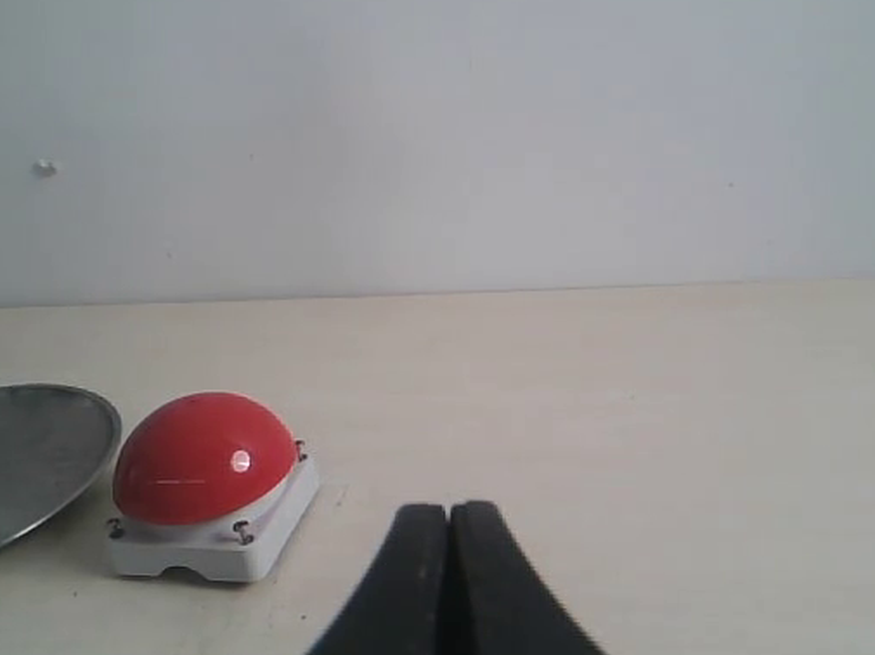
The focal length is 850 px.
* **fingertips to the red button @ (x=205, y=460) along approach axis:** 25.8 centimetres
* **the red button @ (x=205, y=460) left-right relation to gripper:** Left
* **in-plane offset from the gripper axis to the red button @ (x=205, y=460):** 10.9 centimetres to the left, 12.7 centimetres down
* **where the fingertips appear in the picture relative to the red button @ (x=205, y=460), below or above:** Below
